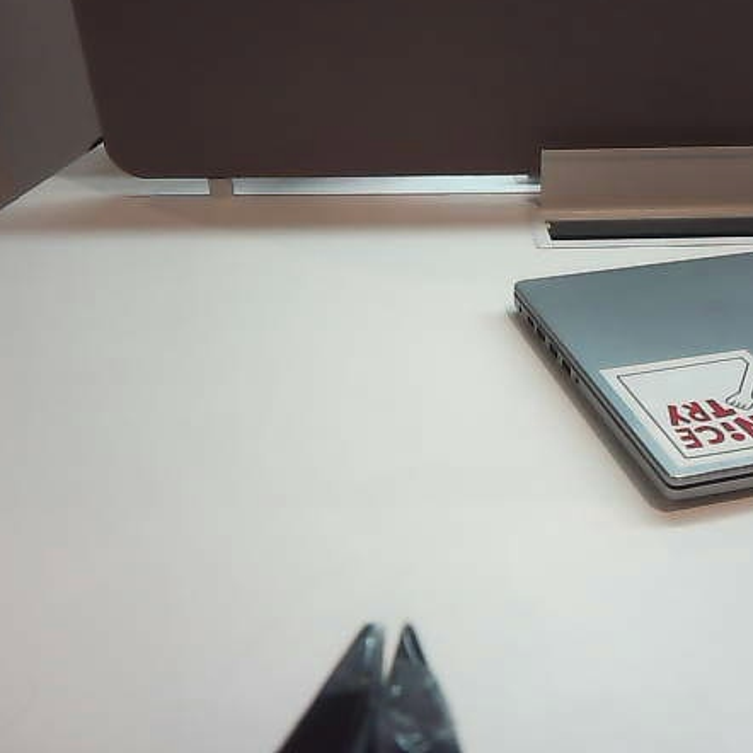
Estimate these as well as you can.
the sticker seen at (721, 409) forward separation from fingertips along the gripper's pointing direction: 274 mm
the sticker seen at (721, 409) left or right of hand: right
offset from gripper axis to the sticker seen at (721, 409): 141 mm to the right, 145 mm down
